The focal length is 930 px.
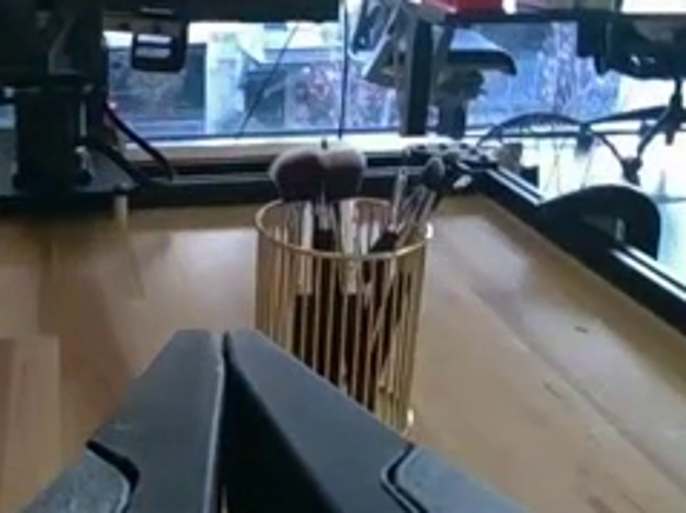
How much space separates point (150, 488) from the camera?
0.067 m

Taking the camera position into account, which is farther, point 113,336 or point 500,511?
point 113,336

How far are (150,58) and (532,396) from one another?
296mm

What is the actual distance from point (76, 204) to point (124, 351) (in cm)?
23.1

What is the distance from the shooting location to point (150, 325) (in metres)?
0.545

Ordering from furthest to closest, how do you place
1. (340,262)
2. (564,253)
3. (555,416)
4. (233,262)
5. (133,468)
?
1. (564,253)
2. (233,262)
3. (555,416)
4. (340,262)
5. (133,468)

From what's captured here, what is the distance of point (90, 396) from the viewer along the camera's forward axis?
466 millimetres

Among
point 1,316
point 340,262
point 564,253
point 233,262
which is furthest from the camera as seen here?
point 564,253

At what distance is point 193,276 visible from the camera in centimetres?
61.8

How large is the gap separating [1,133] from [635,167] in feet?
10.805

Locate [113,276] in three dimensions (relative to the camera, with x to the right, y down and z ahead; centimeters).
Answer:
(-15.3, 1.4, 60.7)

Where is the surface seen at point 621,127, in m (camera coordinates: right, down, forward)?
(1.014, -0.495, 3.828)

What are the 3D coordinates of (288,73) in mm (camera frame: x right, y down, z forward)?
(-216, -687, 3526)

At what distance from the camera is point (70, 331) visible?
531 millimetres

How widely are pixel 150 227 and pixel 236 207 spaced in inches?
3.31

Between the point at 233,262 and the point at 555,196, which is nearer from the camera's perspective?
the point at 233,262

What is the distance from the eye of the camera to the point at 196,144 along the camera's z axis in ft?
2.833

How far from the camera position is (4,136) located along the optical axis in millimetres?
788

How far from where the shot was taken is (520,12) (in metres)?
2.658

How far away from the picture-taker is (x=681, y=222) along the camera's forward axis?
11.598ft

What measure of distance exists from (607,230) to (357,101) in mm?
2880

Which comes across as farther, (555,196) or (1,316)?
(555,196)

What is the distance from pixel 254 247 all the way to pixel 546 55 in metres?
3.187
